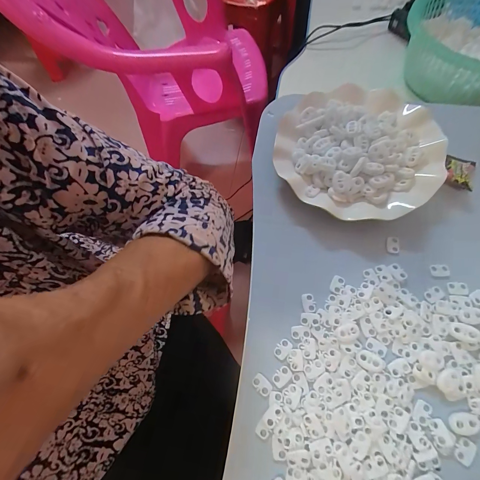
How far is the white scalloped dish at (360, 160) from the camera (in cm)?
29.6
